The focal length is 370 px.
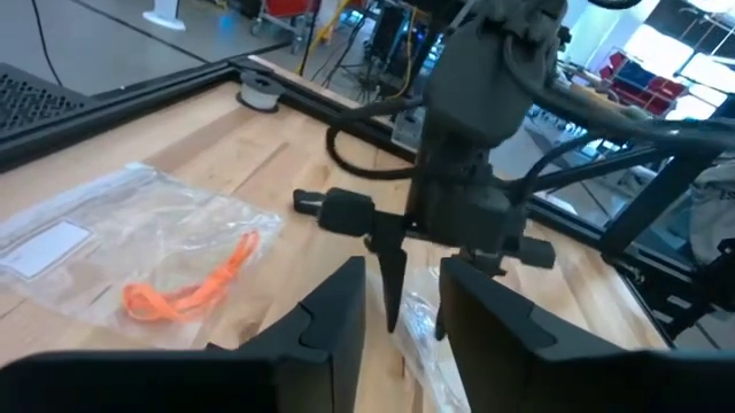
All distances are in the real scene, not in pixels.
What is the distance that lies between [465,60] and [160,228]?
0.260m

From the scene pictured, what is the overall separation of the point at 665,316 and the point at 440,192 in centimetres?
73.0

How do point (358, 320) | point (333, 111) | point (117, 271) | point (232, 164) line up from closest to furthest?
point (358, 320) < point (117, 271) < point (232, 164) < point (333, 111)

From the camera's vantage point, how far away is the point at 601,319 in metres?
0.480

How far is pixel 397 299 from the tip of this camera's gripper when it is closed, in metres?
0.188

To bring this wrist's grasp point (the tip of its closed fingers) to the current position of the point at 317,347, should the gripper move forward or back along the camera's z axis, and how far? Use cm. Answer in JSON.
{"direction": "back", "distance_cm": 5.2}

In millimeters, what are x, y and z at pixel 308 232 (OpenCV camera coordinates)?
(-63, 22, 378)

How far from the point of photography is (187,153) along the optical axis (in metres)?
0.402

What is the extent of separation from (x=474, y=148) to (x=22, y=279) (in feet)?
0.946

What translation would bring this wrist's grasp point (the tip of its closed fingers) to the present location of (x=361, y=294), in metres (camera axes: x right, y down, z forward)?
(-0.012, 0.001, -0.020)

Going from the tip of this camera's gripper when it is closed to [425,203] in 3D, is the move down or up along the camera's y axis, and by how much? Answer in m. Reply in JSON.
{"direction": "up", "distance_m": 0.023}

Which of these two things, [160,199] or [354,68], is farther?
[354,68]

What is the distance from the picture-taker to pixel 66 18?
7.687 ft

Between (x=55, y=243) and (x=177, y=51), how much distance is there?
294.1cm

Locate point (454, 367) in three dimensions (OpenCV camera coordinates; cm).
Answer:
(7.0, 13.2, 31.2)

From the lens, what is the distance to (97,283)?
24.1 centimetres

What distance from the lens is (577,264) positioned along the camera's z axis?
0.590m

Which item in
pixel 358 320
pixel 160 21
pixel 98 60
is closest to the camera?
pixel 358 320

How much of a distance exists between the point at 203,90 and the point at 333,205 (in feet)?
1.264

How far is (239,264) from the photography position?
0.301 meters

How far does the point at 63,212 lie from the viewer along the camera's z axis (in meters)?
0.272

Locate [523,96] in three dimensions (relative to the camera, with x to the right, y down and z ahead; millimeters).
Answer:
(89, -66, 217)

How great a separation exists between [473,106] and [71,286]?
0.896ft

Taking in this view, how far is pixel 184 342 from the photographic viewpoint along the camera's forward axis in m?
0.234

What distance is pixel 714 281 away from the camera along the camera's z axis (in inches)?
26.78

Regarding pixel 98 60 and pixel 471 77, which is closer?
pixel 471 77

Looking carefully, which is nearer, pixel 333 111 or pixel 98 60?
pixel 333 111
